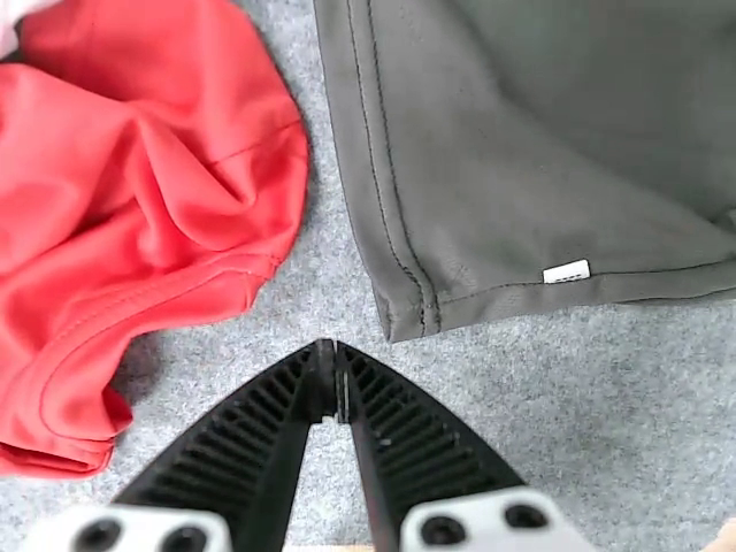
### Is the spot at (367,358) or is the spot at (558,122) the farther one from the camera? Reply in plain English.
That would be the spot at (558,122).

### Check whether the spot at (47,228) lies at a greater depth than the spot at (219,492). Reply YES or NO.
YES

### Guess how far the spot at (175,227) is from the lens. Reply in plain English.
About 18.7 centimeters.

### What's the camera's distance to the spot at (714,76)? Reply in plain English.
Close to 18.8 centimeters.

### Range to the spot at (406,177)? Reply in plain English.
The spot at (406,177) sits about 20.2 centimeters away.

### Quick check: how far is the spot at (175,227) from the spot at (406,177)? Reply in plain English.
Looks like 8.8 centimeters.

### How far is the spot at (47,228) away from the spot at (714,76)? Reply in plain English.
It comes to 24.2 centimeters.

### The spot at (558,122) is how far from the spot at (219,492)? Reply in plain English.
They're about 17.3 centimeters apart.

